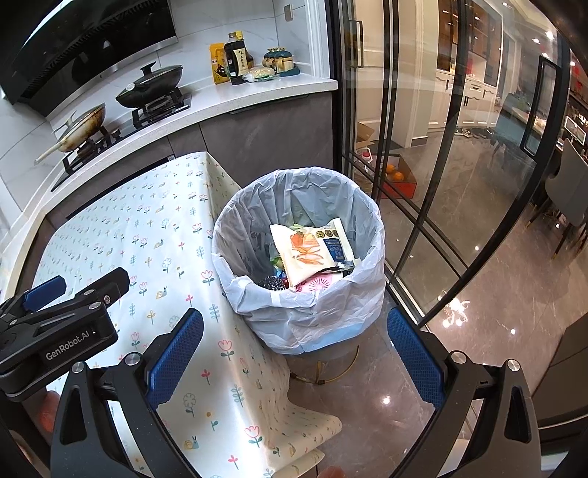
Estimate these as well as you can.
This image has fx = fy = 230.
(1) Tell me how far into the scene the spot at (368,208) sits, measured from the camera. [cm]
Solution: I'd say 33.0 cm.
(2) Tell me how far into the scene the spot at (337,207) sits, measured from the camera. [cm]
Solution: I'd say 41.8 cm.
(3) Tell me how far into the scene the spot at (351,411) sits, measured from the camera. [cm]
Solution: I'd say 72.0 cm.
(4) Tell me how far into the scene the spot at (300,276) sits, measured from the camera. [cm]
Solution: I'd say 35.1 cm.
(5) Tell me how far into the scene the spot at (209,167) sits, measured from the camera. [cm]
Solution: I'd say 48.9 cm.
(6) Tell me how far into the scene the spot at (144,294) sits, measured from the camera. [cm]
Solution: I'd say 26.8 cm.
